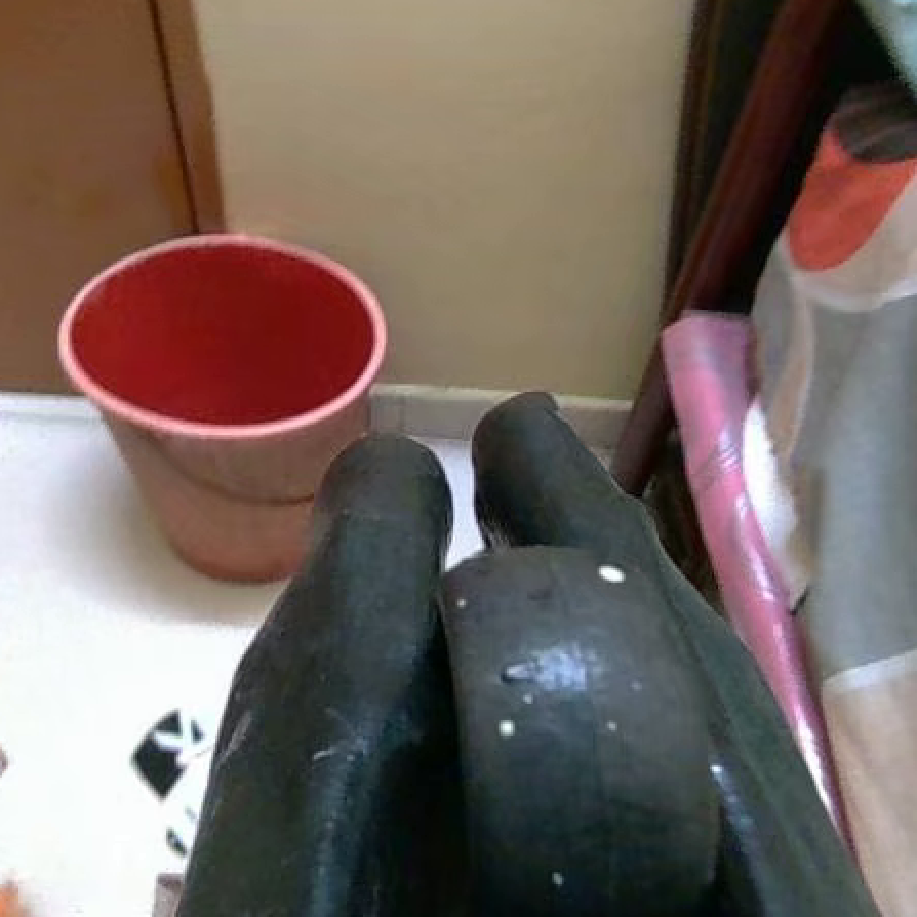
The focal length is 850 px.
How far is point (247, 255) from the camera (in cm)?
84.4
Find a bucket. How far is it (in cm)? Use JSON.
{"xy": [228, 353], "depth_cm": 91.8}
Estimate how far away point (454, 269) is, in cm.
87.3
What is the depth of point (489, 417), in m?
0.104
